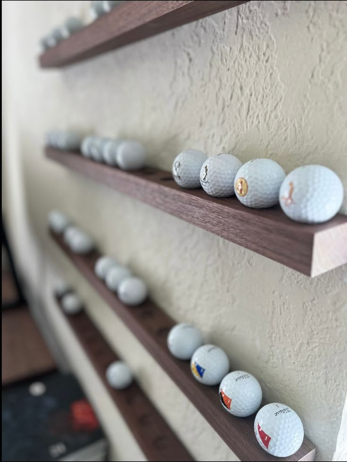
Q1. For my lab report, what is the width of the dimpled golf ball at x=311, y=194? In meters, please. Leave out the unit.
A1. 0.041

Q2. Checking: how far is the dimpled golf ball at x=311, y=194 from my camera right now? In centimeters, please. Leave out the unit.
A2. 37.1

